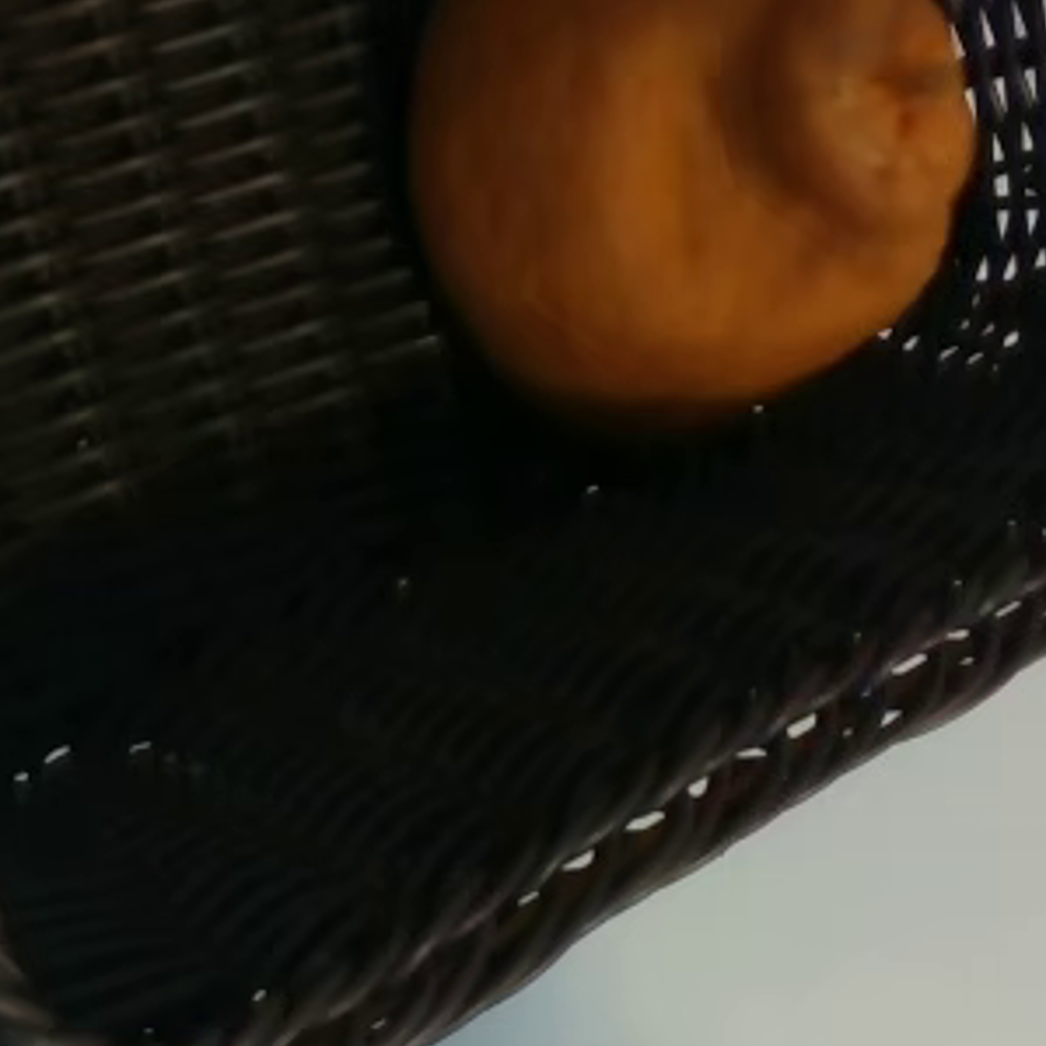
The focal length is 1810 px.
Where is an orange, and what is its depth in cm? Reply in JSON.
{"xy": [676, 138], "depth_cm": 29.2}
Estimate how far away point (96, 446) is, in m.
0.30
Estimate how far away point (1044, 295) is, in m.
0.37
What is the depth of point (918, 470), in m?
0.32
